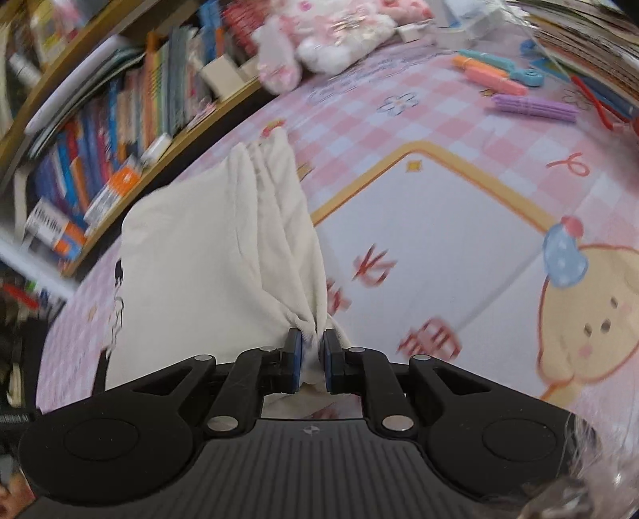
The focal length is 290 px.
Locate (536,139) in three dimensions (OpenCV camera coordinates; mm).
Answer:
(172, -95, 161)

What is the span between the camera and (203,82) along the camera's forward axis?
450 millimetres

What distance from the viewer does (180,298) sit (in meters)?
0.207

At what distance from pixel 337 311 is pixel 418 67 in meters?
0.314

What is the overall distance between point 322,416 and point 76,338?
48.1cm

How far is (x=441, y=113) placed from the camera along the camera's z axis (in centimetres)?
22.6

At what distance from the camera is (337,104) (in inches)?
12.61

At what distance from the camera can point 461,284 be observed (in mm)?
147

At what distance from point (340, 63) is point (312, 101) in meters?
0.074

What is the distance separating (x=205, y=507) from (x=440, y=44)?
45.2 cm

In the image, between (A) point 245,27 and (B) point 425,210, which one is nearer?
(B) point 425,210

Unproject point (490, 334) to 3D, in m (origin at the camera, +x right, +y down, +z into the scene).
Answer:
(0.091, 0.035, 0.126)

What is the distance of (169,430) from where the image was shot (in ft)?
0.173

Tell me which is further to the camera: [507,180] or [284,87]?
[284,87]

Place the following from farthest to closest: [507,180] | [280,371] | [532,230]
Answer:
[507,180] > [532,230] > [280,371]

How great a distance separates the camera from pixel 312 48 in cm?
33.8

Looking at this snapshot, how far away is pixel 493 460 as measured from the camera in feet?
0.132

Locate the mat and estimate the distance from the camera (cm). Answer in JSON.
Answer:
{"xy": [459, 248], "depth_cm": 15.8}
